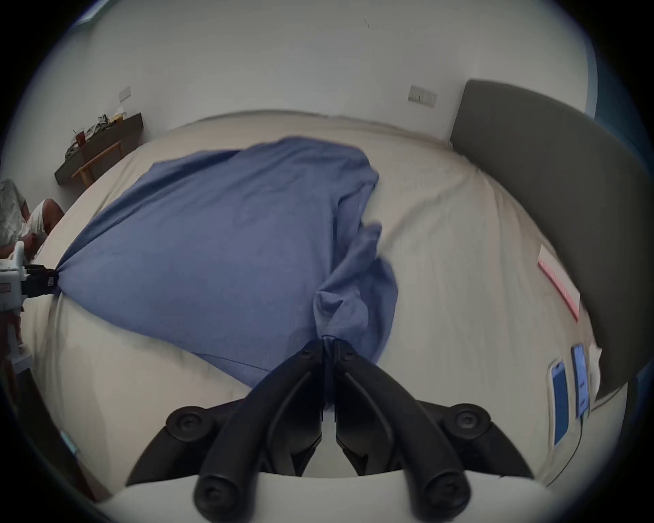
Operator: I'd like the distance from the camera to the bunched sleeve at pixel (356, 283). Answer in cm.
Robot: approximately 18.8 centimetres
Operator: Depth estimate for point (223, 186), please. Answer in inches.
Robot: approximately 11.5 inches
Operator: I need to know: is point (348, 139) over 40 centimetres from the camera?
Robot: yes
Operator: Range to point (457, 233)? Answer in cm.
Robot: approximately 28.9 centimetres
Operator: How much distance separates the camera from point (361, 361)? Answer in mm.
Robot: approximately 85 millimetres
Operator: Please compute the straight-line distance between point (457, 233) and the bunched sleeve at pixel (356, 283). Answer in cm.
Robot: approximately 23.5 centimetres
